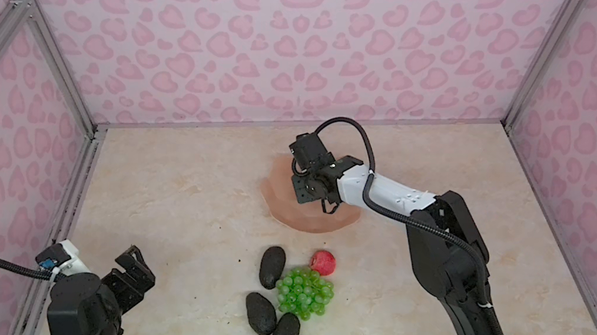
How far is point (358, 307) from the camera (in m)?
0.904
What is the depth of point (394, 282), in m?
0.932
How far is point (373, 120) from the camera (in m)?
1.261
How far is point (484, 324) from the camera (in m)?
0.628
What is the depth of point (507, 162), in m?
1.152
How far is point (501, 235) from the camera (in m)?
1.001
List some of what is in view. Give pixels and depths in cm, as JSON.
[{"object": "green fake grape bunch", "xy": [302, 292], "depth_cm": 86.0}]
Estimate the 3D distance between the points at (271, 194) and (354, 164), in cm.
31.3
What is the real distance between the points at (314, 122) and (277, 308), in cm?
56.9
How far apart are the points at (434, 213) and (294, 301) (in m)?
0.354
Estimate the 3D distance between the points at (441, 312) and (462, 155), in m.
0.623
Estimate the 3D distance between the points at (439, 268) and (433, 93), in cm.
71.7
